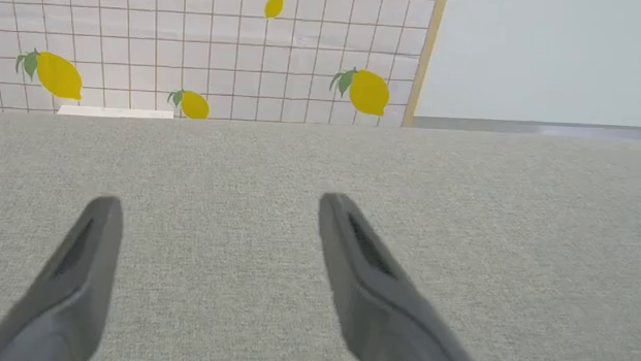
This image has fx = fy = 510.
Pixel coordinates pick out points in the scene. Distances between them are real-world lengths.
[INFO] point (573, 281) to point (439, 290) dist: 83 mm
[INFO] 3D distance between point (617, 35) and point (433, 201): 1118 mm
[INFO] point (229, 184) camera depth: 344 mm
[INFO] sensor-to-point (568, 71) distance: 1288 mm
